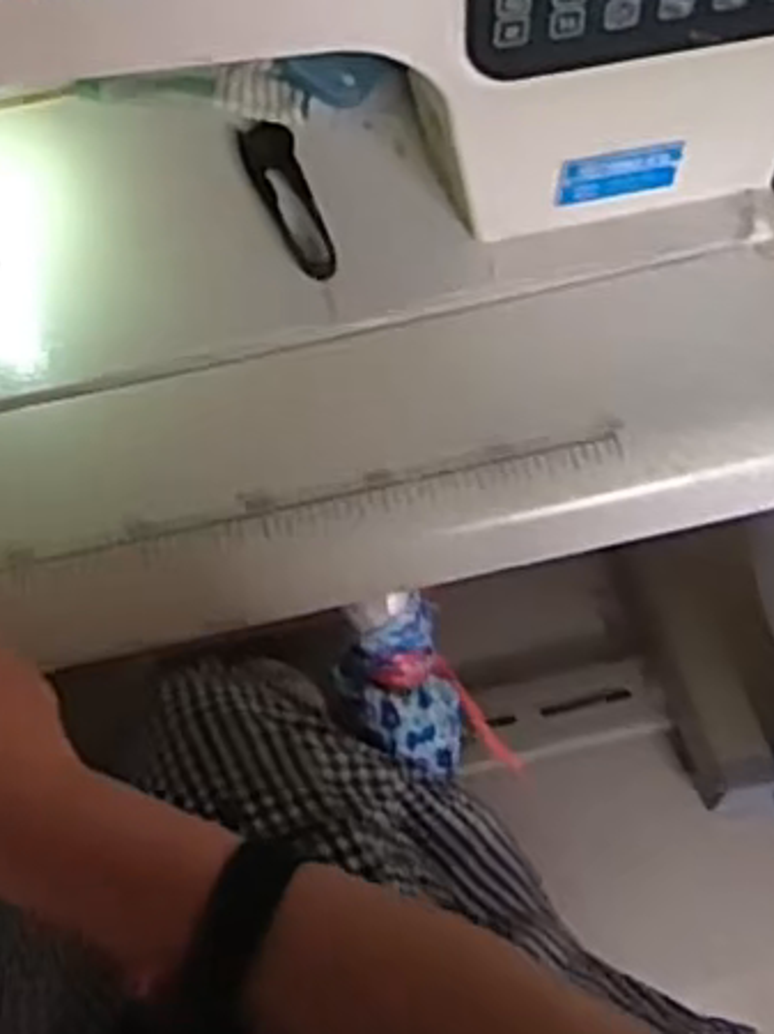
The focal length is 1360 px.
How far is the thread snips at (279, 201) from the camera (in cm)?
64.1
